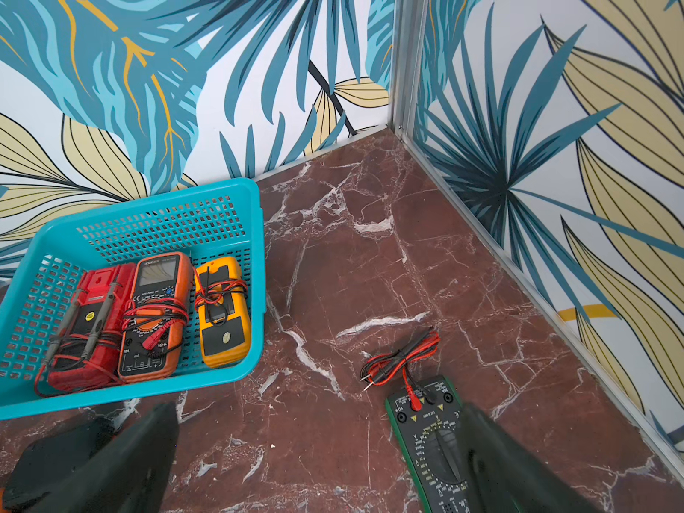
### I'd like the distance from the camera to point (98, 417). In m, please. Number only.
0.364

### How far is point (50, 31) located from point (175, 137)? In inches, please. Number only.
7.0

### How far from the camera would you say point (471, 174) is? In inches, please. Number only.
20.0

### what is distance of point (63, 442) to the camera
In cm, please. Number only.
31.5

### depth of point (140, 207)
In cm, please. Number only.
40.2

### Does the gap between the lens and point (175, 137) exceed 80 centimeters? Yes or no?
No

